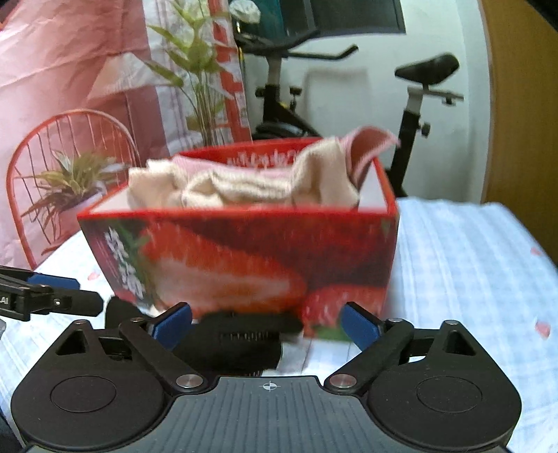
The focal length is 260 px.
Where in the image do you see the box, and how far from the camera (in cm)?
[243, 258], 18.8 cm

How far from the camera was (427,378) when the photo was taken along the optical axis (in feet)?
0.158

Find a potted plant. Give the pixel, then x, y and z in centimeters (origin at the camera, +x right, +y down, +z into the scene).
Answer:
(70, 181), at (-51.5, -16.5, 52.9)

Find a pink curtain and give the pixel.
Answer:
(62, 59)

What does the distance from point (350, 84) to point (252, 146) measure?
990 millimetres

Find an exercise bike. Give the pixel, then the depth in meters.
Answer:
(412, 104), 0.692 meters

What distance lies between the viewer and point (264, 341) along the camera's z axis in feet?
0.605

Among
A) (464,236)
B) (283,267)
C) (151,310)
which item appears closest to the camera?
(283,267)

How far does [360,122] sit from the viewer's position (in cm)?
109.4

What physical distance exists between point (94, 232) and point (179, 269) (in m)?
0.113

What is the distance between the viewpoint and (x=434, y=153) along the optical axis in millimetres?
951

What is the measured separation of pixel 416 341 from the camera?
2.95 inches

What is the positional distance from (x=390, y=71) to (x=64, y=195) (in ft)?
4.306

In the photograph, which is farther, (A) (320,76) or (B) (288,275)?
(A) (320,76)

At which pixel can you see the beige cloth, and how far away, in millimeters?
[243, 184], 279 millimeters

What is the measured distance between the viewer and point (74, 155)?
518 millimetres

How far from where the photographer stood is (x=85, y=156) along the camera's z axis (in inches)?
21.55

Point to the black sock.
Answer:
(243, 342)

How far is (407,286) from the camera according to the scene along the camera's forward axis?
253 mm

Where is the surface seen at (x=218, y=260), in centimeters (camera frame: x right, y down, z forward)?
(-3.6, 1.2, 19.7)

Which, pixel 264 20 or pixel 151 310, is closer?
pixel 151 310

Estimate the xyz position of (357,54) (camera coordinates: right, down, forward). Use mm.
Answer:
(424, -881, 916)

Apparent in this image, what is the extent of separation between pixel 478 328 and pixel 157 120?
34.87 inches
